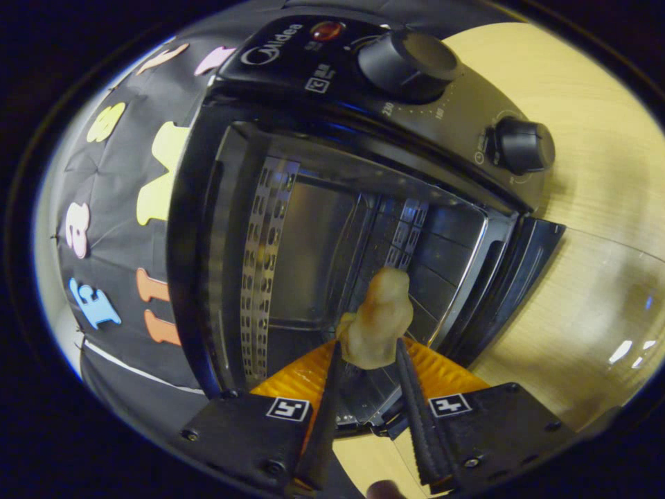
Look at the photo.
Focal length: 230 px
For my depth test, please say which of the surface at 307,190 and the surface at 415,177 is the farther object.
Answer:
The surface at 307,190.
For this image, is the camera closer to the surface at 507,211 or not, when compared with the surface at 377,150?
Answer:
No.
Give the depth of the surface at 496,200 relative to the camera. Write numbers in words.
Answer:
Nine centimetres.
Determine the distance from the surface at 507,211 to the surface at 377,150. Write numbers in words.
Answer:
Nine centimetres.
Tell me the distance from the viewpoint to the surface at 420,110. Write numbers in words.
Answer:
Six centimetres.
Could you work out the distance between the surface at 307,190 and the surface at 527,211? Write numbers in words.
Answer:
Twenty-four centimetres.
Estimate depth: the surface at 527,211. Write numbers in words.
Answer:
Nine centimetres.
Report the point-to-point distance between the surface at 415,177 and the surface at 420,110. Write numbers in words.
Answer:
Four centimetres.
